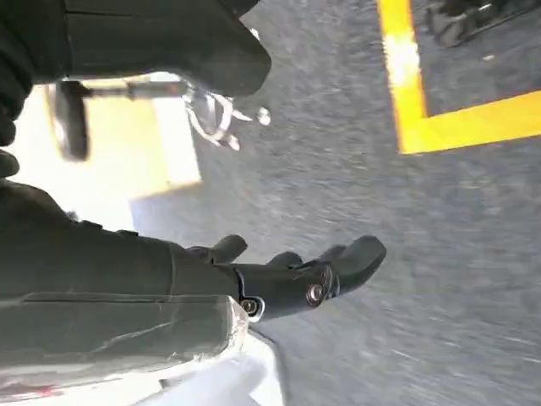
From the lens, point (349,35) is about 77.1 centimeters away.
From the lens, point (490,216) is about 59.7 centimeters away.
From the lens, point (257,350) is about 135.8 centimeters away.
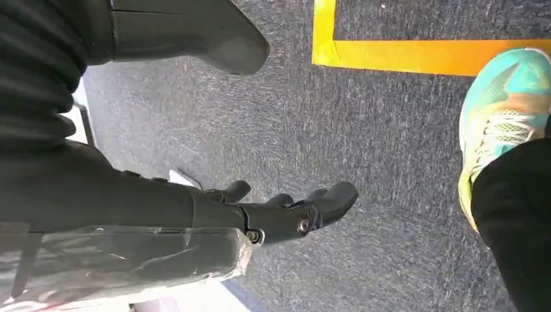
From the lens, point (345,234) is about 81.8 centimeters away.
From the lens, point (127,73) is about 173.4 centimeters away.
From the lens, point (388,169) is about 67.5 centimeters away.
